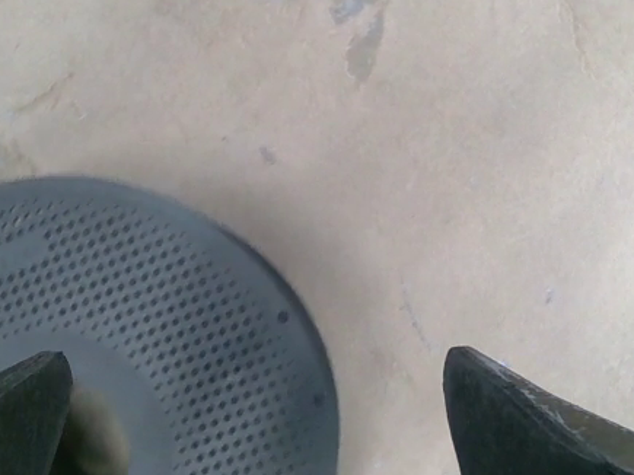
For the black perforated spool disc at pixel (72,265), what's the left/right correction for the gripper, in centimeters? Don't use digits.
Left by seven centimetres.
